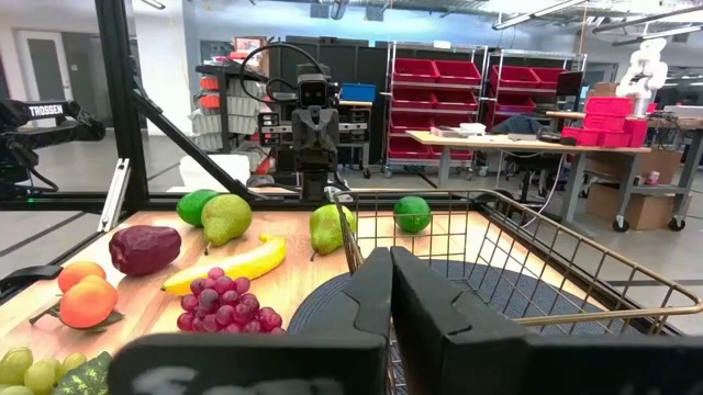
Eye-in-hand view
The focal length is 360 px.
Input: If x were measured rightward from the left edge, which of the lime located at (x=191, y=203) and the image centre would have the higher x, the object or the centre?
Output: the centre
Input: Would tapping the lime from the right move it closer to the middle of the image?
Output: no
